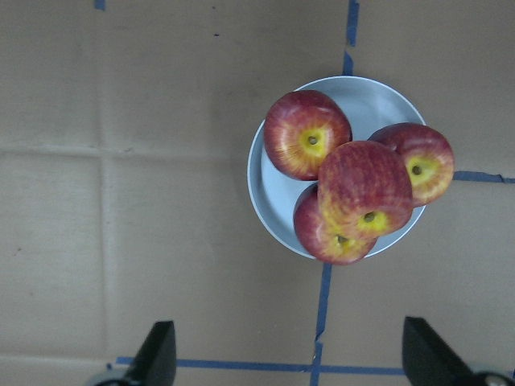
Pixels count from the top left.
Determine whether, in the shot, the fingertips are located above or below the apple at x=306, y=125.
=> The fingertips appear below the apple at x=306, y=125 in the shot.
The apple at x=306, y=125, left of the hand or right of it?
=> For the apple at x=306, y=125, it's right.
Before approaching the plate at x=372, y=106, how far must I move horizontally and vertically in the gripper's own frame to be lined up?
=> It's 9.6 cm right and 12.1 cm up in the gripper's frame.
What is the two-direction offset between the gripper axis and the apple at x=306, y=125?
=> Move 2.5 cm right and 9.8 cm up.
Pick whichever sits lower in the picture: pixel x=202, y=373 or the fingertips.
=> Pixel x=202, y=373 is lower in the picture.
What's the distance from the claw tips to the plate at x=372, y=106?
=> Looks like 26.7 cm.
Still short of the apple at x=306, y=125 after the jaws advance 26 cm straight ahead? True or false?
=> false
